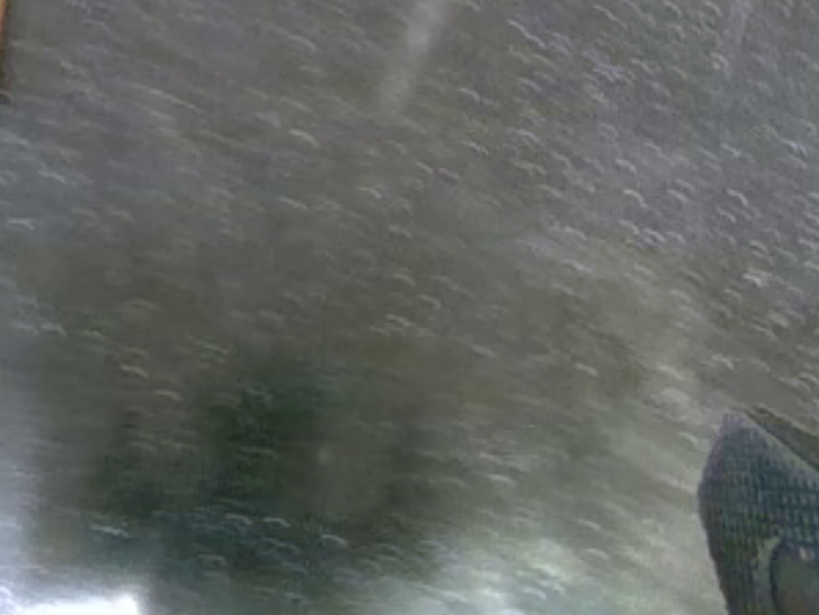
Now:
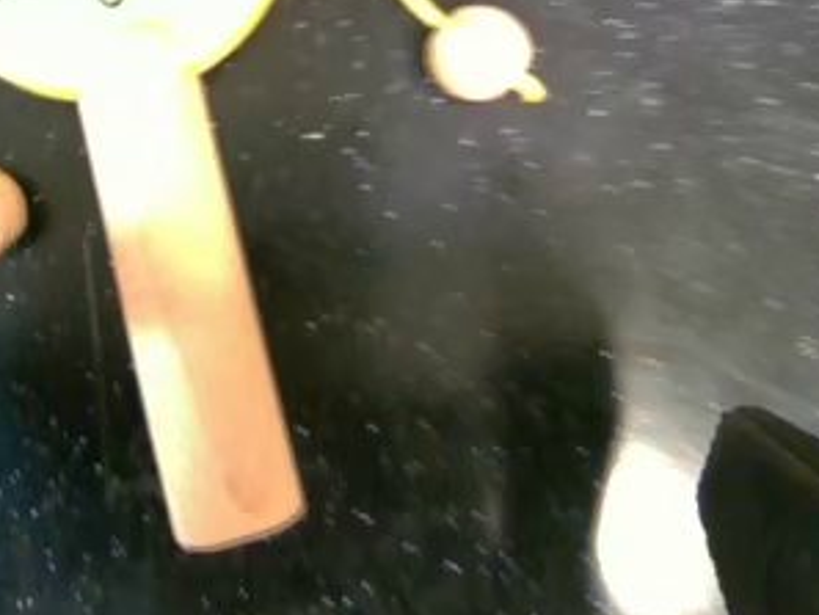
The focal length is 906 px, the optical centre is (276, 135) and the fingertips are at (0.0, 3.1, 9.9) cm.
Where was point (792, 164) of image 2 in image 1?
[293, 32]
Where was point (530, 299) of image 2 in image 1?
[131, 57]
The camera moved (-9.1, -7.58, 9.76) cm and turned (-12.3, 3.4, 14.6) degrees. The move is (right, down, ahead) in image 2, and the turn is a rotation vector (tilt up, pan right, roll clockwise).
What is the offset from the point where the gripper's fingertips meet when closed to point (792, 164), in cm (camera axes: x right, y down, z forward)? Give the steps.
In image 1: (293, 32)
Lens distortion: small
Corrected for the turn = (293, 32) rotated by (12.3, -3.4, -14.6) degrees = (186, -165)
Parallax in x = 186 - 792 = -606 px
Pixels from centre = 186 - 276 = -90 px
Depth = (focal length · move right - pixels from centre · move ahead) / parallax = (906 · (-9.1) - (-90) · 9.76) / (-606) = (-8244.6 - (-878.4)) / (-606) = -7366.2 / (-606) = 12.2 cm
Right of the camera = (x - centre x) · depth / focal length = (792 - 276) · 12.2 / 906 = 6.9 cm
Down from the camera = (y - centre y) · depth / focal length = (164 - 135) · 12.2 / 906 = 0.4 cm
Offset = (right, down, depth) - fingertips = (6.9, 0.4, 12.2) - (0.0, 3.1, 9.9) = (6.9, -2.7, 2.3) cm
Would closing now pinch that exact spot? no
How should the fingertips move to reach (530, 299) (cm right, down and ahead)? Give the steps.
In image 1: (131, 57)
Lens distortion: small
Corrected for the turn = (131, 57) rotated by (12.3, -3.4, -14.6) degrees = (28, -97)
Parallax in x = 28 - 530 = -502 px
Pixels from centre = 28 - 276 = -248 px
Depth = (focal length · move right - pixels from centre · move ahead) / parallax = (906 · (-9.1) - (-248) · 9.76) / (-502) = (-8244.6 - (-2420.48)) / (-502) = -5824.12 / (-502) = 11.6 cm
Right of the camera = (x - centre x) · depth / focal length = (530 - 276) · 11.6 / 906 = 3.3 cm
Down from the camera = (y - centre y) · depth / focal length = (299 - 135) · 11.6 / 906 = 2.1 cm
Offset = (right, down, depth) - fingertips = (3.3, 2.1, 11.6) - (0.0, 3.1, 9.9) = (3.3, -1.0, 1.7) cm
Would closing now pinch that exact spot? no
